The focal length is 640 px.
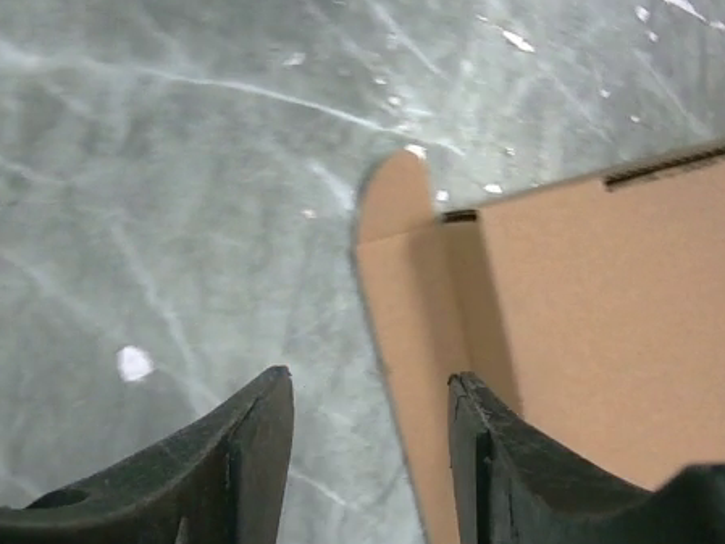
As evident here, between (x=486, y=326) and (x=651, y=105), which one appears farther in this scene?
(x=651, y=105)

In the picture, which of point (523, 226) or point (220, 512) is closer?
point (220, 512)

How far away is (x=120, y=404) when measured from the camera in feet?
0.627

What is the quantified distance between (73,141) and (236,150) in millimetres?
45

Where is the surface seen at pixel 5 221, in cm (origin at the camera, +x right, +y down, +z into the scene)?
(-10.0, -1.4, 18.3)

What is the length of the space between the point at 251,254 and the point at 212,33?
0.065m

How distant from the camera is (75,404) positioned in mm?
189

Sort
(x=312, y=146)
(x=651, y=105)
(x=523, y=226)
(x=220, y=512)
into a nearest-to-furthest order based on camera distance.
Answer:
(x=220, y=512) < (x=523, y=226) < (x=312, y=146) < (x=651, y=105)

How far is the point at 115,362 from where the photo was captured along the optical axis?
0.625ft

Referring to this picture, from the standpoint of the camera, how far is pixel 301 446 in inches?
7.95

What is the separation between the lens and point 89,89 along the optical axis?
0.186 meters

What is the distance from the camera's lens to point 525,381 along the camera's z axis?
0.588 feet

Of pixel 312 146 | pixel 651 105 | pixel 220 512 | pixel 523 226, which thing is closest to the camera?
pixel 220 512

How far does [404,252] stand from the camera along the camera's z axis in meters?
0.202

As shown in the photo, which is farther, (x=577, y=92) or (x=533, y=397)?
(x=577, y=92)

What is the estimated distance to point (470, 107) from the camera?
0.207 m

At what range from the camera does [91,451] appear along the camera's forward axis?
19.0 centimetres

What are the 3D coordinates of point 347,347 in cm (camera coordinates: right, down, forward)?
(-0.5, 2.4, 20.3)

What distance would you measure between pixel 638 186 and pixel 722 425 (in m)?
0.082

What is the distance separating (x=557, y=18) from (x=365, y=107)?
7.2 centimetres

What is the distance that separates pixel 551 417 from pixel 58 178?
6.19 inches

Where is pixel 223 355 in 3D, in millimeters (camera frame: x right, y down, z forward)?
(-42, 26, 196)

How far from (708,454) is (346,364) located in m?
0.119
